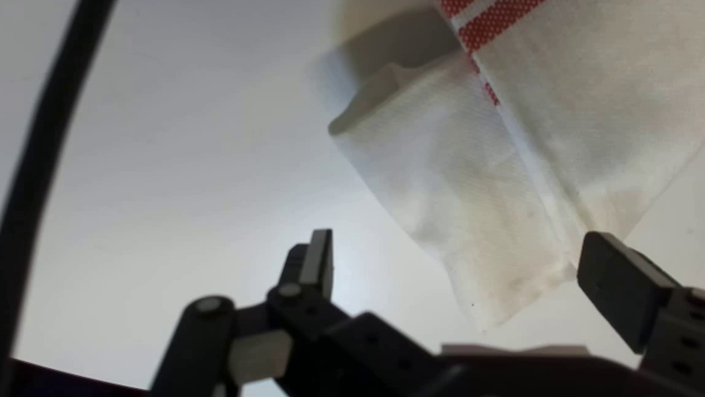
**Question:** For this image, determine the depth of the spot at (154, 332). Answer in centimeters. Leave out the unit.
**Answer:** 31.5

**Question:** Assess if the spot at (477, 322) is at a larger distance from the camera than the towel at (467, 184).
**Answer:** Yep.

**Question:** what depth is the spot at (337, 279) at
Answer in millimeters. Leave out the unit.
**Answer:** 284

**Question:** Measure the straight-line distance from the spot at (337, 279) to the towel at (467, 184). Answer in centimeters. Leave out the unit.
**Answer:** 11.5

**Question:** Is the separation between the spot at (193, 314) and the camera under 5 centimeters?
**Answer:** Nope.

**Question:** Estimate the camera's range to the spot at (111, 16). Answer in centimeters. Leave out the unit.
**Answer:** 18.8

